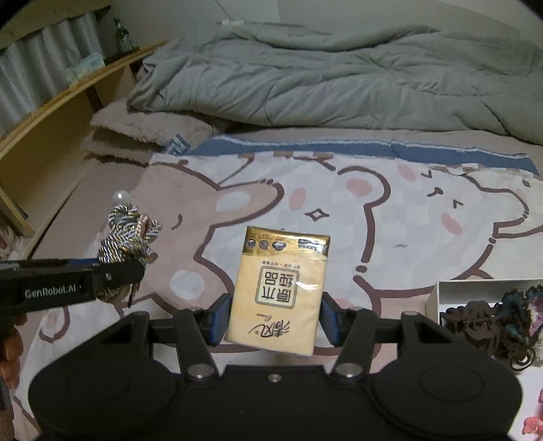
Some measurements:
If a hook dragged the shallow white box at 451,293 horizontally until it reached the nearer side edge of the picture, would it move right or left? Right
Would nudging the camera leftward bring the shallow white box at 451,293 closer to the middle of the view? No
